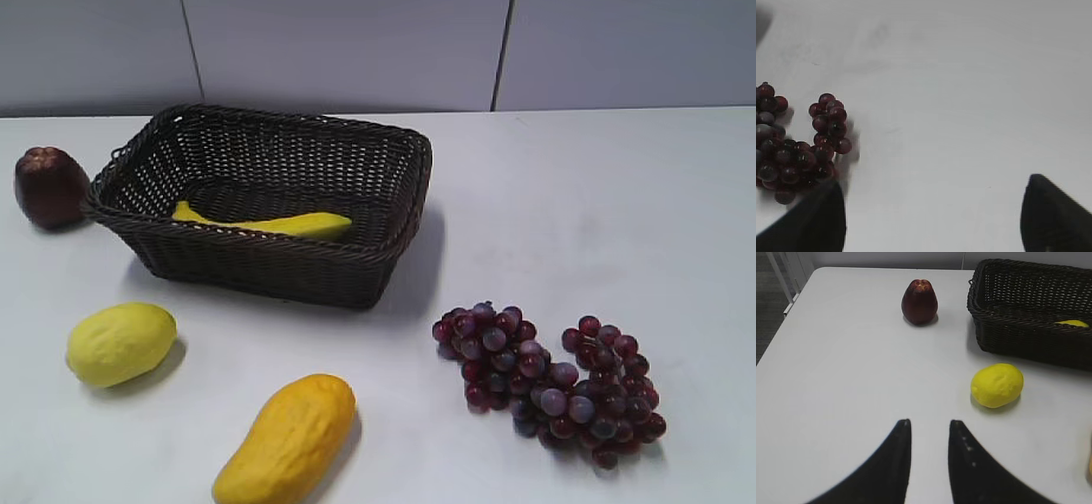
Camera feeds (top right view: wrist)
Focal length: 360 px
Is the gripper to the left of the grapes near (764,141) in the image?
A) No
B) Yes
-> A
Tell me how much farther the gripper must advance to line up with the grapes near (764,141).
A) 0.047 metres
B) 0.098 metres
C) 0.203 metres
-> C
